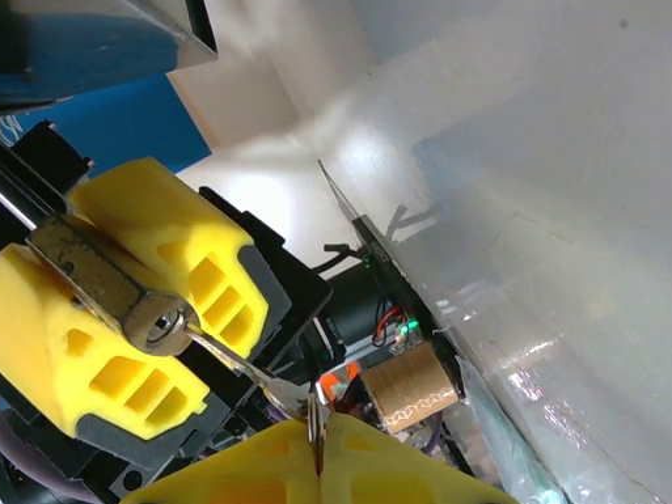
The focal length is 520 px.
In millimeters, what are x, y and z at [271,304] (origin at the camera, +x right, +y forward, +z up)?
(-17, 138, -14)

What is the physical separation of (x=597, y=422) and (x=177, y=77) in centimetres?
65.2

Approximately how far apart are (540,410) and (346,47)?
13.8cm

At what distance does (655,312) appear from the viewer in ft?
0.234

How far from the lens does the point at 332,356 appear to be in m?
0.439

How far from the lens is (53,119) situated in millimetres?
645

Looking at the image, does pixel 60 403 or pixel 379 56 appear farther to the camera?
pixel 379 56

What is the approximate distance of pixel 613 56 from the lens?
5.4 centimetres

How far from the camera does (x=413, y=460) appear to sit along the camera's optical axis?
7.5 cm

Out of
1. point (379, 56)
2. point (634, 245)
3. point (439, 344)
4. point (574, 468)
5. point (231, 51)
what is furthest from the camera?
point (231, 51)

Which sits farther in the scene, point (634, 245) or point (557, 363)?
point (557, 363)

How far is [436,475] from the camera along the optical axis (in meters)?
0.071

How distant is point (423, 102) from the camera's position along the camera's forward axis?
0.125 metres

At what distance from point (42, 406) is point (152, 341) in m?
0.027

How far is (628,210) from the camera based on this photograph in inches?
2.58

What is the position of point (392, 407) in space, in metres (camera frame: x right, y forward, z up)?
(0.035, 0.325, -0.099)

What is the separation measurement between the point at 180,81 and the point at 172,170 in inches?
4.65
